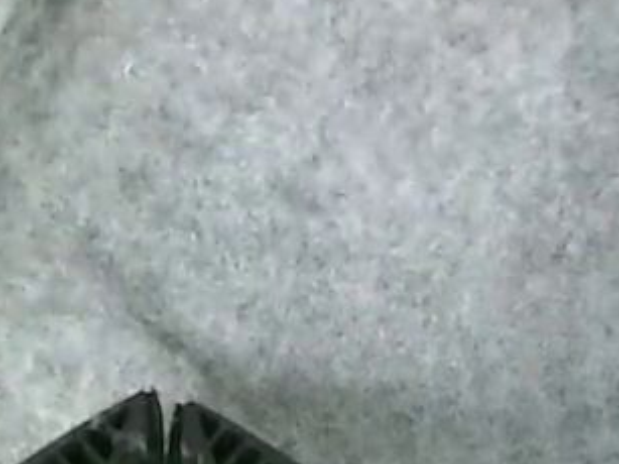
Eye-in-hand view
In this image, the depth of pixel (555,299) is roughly 14.8 cm.
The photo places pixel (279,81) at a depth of 14.6 cm.
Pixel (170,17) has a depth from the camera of 14.5 cm.
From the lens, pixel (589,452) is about 14.6 cm away.
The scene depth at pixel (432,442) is 14.3 cm.
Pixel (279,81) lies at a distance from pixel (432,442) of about 6.1 cm.
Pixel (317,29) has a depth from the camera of 14.8 cm.
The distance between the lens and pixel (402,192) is 14.7 cm.
